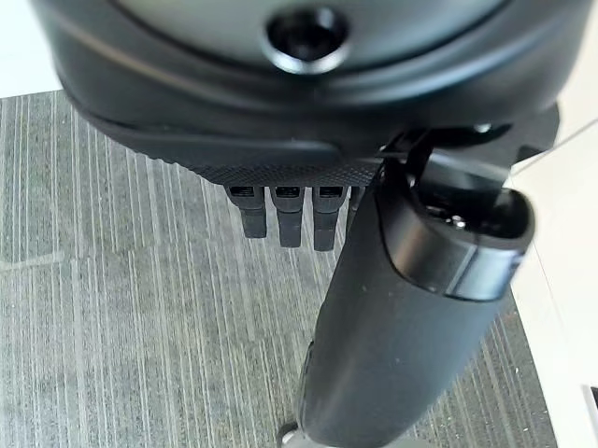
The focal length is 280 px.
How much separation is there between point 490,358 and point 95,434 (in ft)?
2.50

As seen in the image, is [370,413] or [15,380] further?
[15,380]

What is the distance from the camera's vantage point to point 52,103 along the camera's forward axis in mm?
626

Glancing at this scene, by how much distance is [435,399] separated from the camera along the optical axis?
7.1cm

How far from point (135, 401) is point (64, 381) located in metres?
0.14

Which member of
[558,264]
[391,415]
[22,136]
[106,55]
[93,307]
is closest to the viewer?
[106,55]

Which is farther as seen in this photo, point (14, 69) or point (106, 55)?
point (14, 69)

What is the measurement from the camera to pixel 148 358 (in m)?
0.53

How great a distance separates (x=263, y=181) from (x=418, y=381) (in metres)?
0.07

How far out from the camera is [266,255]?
59.6cm

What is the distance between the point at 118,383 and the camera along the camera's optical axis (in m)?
0.52

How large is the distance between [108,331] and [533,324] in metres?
0.83

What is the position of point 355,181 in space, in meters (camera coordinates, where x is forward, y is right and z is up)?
(0.085, 0.013, 0.016)

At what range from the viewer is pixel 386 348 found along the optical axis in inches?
2.41

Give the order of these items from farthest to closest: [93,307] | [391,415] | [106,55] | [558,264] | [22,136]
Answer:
[22,136] > [93,307] > [558,264] > [391,415] > [106,55]

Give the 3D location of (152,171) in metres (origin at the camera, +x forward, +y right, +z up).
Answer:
(0.614, -0.346, 0.136)

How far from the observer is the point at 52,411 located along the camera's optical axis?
498 mm

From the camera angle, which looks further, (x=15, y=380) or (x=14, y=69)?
(x=14, y=69)

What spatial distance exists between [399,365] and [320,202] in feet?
0.25

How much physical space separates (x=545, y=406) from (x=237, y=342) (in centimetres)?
62.8

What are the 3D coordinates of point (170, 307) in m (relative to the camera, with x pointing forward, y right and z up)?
(0.558, -0.280, -0.146)

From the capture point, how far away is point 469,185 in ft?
0.18

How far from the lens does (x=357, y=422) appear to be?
0.08 metres
